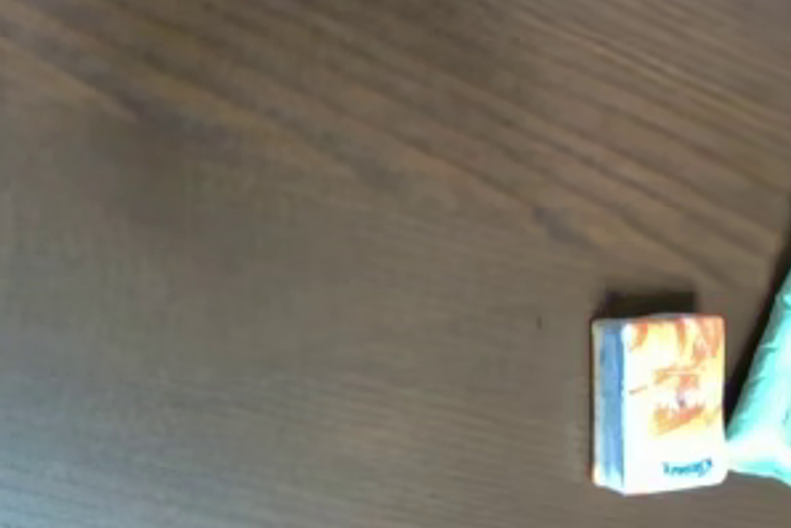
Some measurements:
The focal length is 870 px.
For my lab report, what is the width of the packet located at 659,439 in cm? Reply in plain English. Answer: Close to 5.3 cm.
